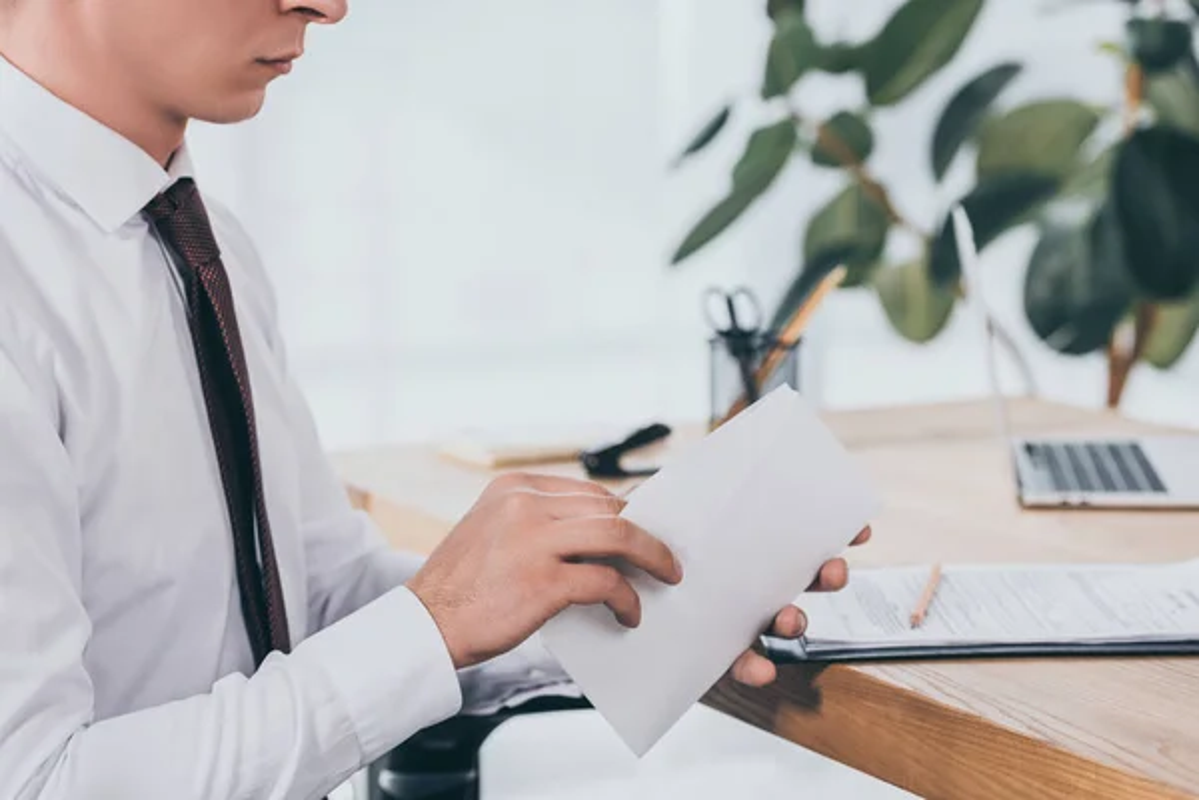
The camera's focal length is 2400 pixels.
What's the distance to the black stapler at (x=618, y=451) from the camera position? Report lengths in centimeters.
233.1
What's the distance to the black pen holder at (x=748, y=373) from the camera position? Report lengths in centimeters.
235.5
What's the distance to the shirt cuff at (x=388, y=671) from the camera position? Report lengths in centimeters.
166.8
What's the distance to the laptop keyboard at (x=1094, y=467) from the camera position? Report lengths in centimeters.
230.7
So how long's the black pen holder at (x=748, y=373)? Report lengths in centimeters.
10.3
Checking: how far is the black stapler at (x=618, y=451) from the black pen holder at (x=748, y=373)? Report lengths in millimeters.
150
